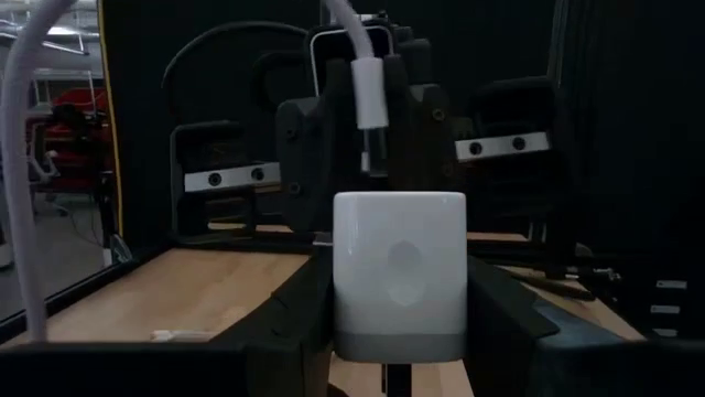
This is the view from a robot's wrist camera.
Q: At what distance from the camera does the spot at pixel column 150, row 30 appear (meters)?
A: 1.13 meters
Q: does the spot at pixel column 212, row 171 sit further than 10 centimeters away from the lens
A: yes
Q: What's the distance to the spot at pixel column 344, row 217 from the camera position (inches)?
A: 3 inches
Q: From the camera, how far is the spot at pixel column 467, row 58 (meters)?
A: 1.00 meters
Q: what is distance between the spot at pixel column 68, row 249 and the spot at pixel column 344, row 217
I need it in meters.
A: 3.12 meters
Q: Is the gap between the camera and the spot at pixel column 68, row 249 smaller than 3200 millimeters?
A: yes
